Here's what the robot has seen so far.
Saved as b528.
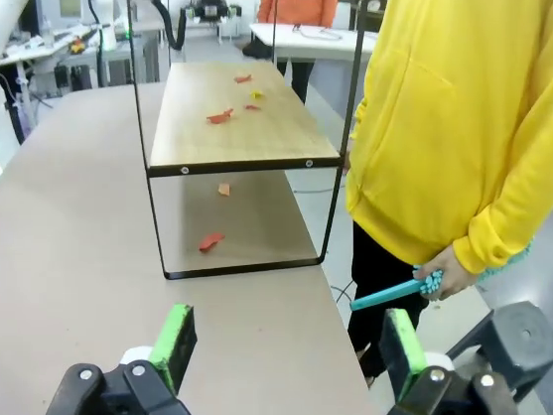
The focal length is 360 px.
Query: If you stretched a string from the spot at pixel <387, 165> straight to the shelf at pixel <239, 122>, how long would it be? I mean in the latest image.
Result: 31.1 cm
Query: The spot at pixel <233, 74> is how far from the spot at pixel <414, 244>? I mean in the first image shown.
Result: 44.6 cm
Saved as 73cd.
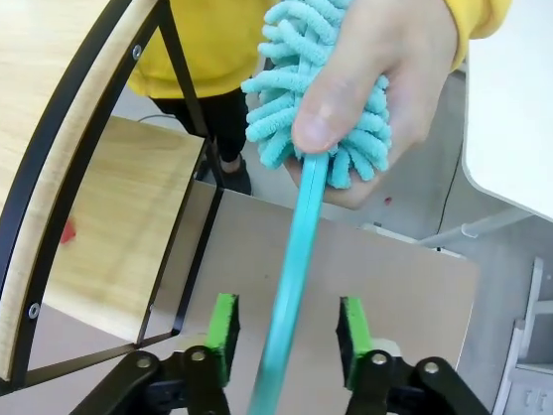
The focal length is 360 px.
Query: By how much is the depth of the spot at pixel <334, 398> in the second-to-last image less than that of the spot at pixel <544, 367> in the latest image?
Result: 74.4 cm
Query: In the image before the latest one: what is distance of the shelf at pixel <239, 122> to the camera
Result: 42.4 cm
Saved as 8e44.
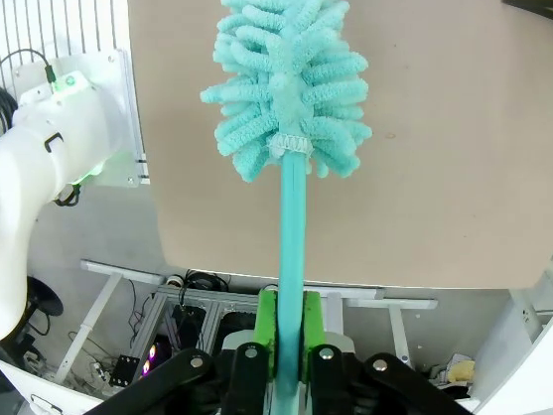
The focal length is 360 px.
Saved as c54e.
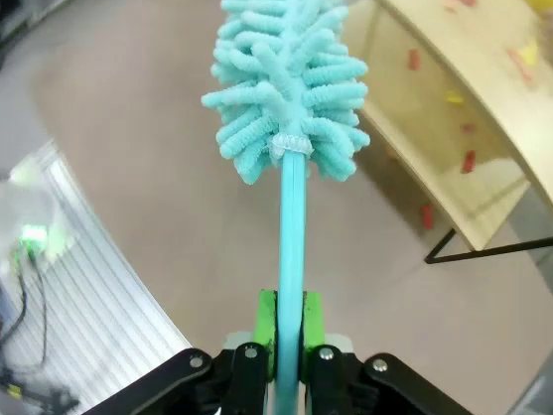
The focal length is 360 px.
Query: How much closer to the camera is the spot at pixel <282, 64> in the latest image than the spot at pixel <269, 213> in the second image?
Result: 35.2 cm
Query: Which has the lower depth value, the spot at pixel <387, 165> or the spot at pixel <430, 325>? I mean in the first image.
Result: the spot at pixel <387, 165>
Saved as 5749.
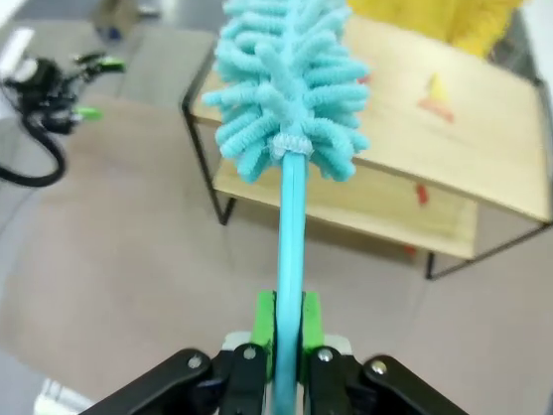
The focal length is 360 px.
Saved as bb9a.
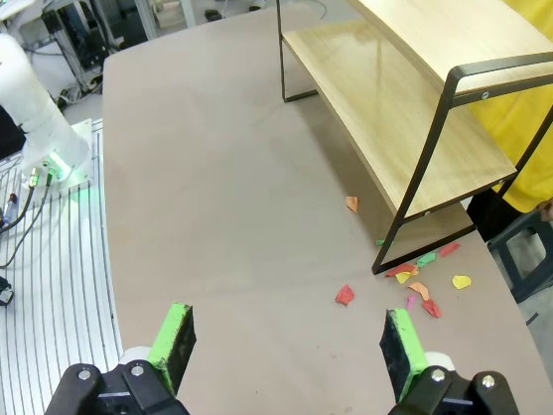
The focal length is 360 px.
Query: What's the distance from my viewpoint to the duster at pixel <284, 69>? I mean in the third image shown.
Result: 12.8 cm
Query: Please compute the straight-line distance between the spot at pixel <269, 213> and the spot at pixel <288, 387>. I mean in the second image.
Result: 23.3 cm
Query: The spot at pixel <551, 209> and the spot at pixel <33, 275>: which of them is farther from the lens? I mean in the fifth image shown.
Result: the spot at pixel <33, 275>
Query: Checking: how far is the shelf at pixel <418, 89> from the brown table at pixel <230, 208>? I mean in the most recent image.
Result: 35.5 cm
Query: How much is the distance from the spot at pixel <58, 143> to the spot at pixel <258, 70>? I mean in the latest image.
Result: 52.6 cm
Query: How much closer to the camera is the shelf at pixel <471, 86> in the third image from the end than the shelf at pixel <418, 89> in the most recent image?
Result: 21.2 cm
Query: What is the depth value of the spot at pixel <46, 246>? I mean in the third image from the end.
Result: 67.4 cm
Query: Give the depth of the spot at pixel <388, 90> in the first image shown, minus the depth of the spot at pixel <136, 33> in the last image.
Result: -147.9 cm
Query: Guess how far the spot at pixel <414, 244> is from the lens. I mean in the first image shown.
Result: 62.8 cm
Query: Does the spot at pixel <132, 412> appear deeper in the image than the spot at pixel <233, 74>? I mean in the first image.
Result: no
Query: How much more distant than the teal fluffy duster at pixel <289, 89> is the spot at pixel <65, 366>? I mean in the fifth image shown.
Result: 41.0 cm
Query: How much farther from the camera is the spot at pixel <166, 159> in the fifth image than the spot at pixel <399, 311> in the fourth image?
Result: 10.9 cm
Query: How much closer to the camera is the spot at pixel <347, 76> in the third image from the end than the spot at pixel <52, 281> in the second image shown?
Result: 15.0 cm
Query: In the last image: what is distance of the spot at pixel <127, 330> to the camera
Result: 49.3 cm
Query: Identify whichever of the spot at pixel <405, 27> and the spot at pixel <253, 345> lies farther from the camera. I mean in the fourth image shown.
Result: the spot at pixel <405, 27>
